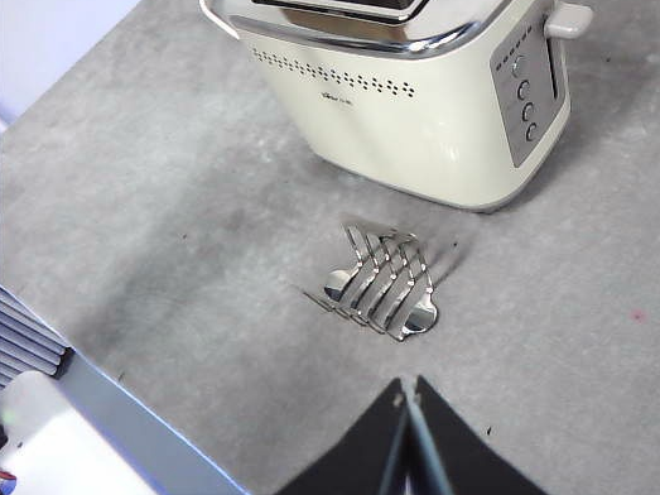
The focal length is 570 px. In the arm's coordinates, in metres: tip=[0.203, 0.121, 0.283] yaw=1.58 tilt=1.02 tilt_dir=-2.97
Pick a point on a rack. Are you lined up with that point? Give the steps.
Rack: at (380, 284)
Spot straight below the gripper: below the image
Error right in the image ≈ -0.096 m
Error up in the image ≈ 0.238 m
Image right, in the arm's axes = (cos(yaw), sin(yaw)) = (cos(1.58), sin(1.58)) = (-0.009, 1.000)
Image up, in the arm's axes = (-sin(yaw), cos(yaw)) = (-1.000, -0.009)
Move = error right × image right + error up × image up = -0.096 × (-0.009, 1.000) + 0.238 × (-1.000, -0.009) = (-0.237, -0.098) m
New position = tip + move = (0.203, 0.121) + (-0.237, -0.098) = (-0.034, 0.023) m
Distance to move = √((-0.237)² + (-0.098)²) = 0.256 m
Lined up (within 0.02 m)? 0.256 ≥ 0.02, so no
